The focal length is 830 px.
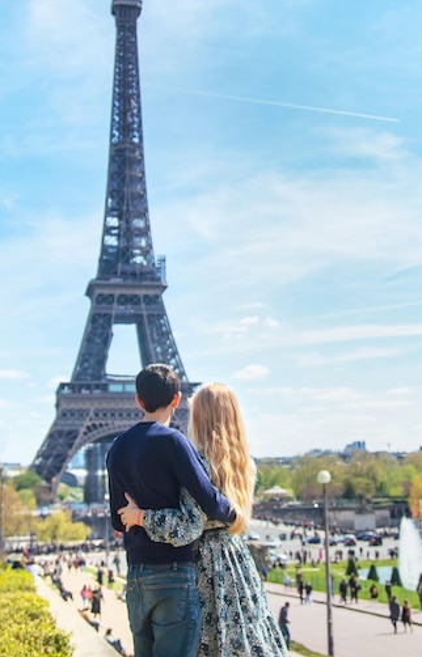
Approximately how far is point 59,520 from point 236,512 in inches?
3043

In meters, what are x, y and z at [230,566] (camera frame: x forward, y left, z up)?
(4.97, -0.11, -1.43)

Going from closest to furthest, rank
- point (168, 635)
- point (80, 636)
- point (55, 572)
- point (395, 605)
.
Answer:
point (168, 635), point (80, 636), point (395, 605), point (55, 572)

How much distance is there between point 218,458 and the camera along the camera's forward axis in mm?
5227

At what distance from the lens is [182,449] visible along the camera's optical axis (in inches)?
189

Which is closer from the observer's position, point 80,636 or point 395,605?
point 80,636

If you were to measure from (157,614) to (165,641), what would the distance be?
0.51ft

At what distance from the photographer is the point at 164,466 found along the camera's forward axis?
191 inches

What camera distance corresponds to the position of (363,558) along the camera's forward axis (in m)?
58.4

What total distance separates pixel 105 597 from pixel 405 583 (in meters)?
16.3

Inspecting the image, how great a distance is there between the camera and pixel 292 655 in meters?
20.0

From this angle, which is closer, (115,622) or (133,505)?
(133,505)

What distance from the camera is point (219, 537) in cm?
504

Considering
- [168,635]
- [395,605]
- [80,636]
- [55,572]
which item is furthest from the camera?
[55,572]

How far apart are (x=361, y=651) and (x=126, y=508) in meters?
21.3

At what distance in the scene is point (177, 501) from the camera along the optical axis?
4862 mm

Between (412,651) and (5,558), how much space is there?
35.5m

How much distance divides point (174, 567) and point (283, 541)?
245 feet

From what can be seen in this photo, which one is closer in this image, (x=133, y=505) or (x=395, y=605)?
(x=133, y=505)

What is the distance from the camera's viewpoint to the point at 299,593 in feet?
120

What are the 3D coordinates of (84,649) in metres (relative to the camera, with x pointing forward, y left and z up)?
(12.73, 1.94, -4.95)

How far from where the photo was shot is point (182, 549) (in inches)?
190

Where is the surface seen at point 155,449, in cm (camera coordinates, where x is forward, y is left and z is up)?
(486, 33, -72)
